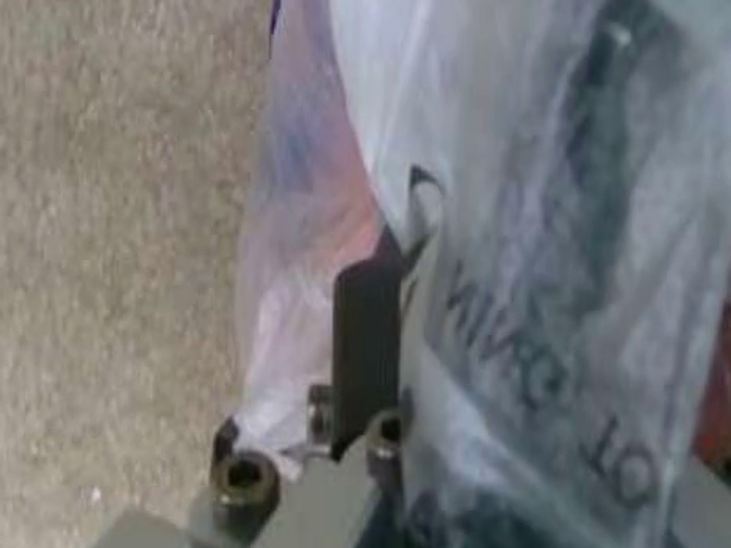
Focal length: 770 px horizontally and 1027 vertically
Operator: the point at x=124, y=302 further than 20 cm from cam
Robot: Yes.
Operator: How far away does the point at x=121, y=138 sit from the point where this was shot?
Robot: 31.3 cm.
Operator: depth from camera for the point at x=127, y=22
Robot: 30.8 cm.
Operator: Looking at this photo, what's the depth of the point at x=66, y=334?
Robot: 32.0 cm.
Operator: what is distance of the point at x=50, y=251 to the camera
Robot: 31.6 cm.
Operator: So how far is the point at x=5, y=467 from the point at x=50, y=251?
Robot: 7.3 cm.
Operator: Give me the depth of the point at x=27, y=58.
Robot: 30.7 cm.
